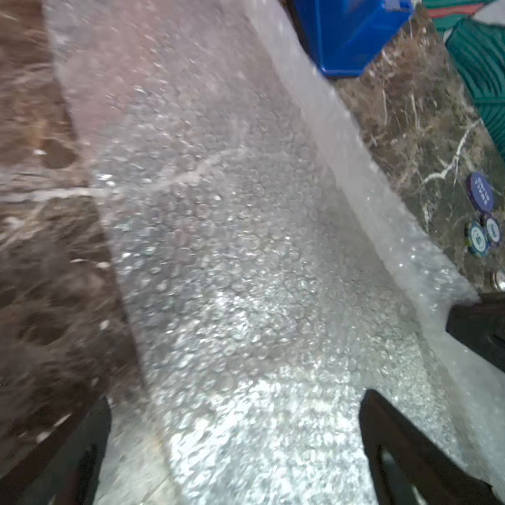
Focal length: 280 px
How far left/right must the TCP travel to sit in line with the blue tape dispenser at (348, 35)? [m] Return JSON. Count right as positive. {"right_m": 0.091}
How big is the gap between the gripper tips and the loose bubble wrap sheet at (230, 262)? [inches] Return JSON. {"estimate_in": 3.8}
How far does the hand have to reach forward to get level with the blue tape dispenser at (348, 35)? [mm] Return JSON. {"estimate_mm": 206}
